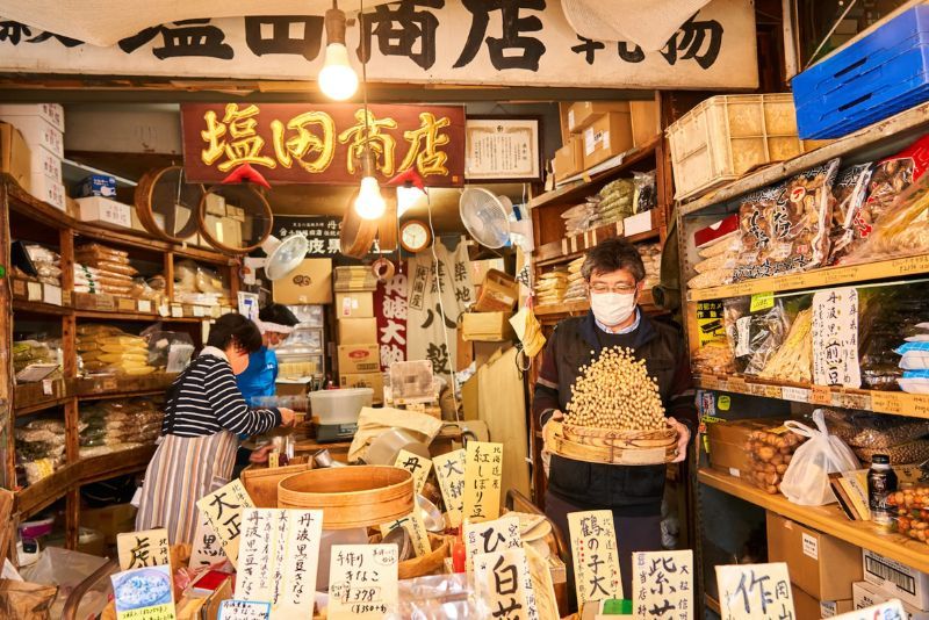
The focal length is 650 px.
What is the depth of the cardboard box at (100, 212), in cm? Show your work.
Edges: (76, 206), (132, 216)
Real size: about 36.4 cm
Size in pixels = sqrt((132 - 76)^2 + (216 - 206)^2) = 57 px
Depth = focal length * real size / size in pixels = 650 * 36.4 / 57 = 415.1 cm
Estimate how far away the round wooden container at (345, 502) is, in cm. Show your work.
Edges: (277, 503), (414, 492)
Real size: about 33.3 cm
Size in pixels = sqrt((414 - 277)^2 + (503 - 492)^2) = 137 px
Depth = focal length * real size / size in pixels = 650 * 33.3 / 137 = 158.0 cm
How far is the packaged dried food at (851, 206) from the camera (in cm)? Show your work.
Edges: (856, 164), (831, 264)
Real size: about 34.8 cm
Size in pixels = sqrt((856 - 831)^2 + (264 - 164)^2) = 103 px
Depth = focal length * real size / size in pixels = 650 * 34.8 / 103 = 219.6 cm
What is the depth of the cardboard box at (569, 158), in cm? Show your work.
Edges: (579, 133), (557, 182)
Real size: about 33.9 cm
Size in pixels = sqrt((579 - 557)^2 + (182 - 133)^2) = 54 px
Depth = focal length * real size / size in pixels = 650 * 33.9 / 54 = 408.1 cm
